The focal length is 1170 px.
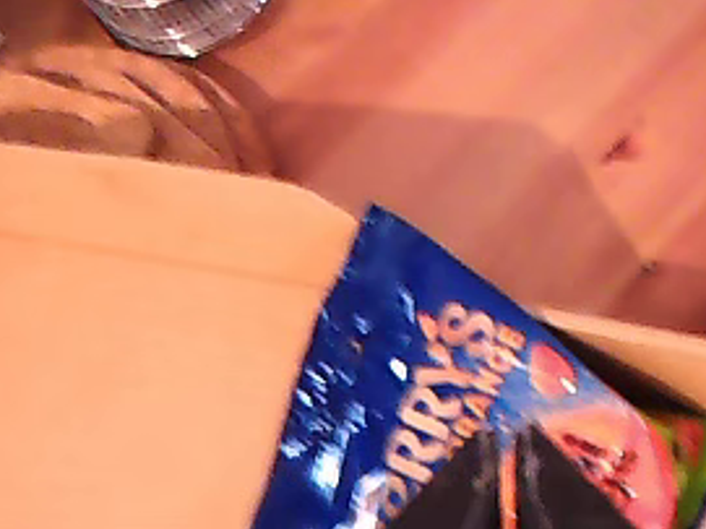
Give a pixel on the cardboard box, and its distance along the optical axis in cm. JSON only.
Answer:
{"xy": [9, 433], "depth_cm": 44.6}

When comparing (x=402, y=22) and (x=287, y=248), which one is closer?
(x=287, y=248)

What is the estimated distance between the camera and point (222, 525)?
0.406 m

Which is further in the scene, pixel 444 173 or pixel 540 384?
pixel 444 173

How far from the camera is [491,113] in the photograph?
50.0 cm

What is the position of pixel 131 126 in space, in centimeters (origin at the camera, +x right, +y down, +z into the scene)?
(-8.8, -5.6, 48.3)

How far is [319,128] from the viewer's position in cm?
52.0

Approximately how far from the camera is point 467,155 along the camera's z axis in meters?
0.494

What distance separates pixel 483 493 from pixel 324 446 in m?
0.240

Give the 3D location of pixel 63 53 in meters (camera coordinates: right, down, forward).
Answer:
(-0.127, -0.094, 0.532)

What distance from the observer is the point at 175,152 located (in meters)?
0.482

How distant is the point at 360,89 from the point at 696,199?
0.158 meters

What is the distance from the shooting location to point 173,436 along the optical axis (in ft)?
1.396

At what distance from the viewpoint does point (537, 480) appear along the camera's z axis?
0.116 m

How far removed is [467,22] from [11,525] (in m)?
0.278

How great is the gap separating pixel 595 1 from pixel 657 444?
0.219 meters

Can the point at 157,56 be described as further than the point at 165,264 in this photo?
Yes

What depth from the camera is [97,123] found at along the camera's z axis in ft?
1.598
